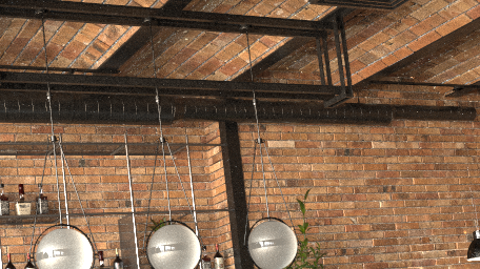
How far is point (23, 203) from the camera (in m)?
7.402
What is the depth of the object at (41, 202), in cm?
753.4
